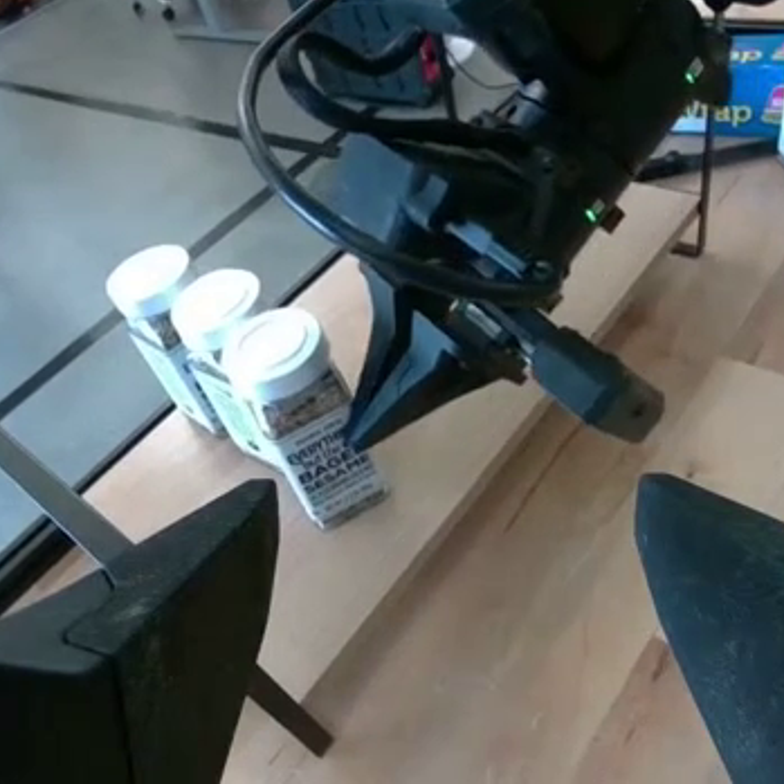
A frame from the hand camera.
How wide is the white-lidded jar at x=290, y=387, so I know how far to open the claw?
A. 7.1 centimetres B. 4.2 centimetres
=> B
